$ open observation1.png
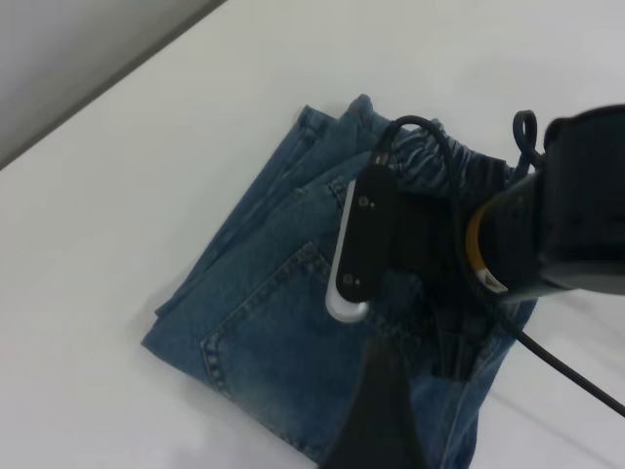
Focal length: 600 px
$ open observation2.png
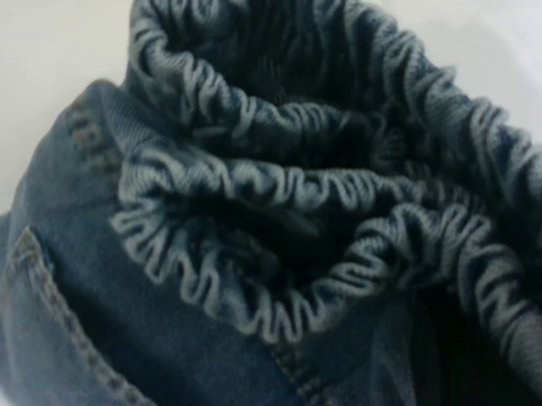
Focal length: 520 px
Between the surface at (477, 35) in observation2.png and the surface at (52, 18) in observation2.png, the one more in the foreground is the surface at (52, 18) in observation2.png.
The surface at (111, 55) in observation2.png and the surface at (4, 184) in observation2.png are 0.105 m apart.
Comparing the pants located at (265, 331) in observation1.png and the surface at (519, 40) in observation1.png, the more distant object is the surface at (519, 40) in observation1.png.
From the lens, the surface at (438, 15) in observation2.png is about 0.426 m away.
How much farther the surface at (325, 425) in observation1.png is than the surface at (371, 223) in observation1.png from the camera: 0.087 m.
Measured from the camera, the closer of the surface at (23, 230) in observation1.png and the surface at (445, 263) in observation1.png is the surface at (445, 263) in observation1.png.
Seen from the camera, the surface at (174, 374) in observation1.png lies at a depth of 0.407 m.
